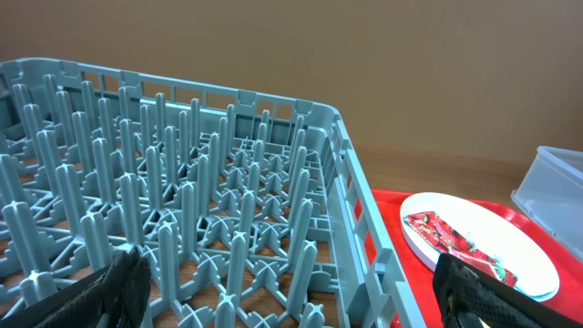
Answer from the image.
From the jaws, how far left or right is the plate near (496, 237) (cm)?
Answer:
28.4 right
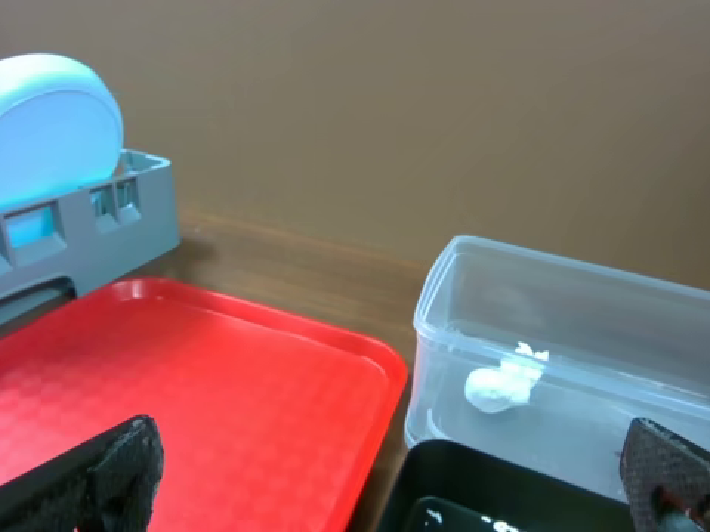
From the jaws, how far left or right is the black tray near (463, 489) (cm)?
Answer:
4.4 right
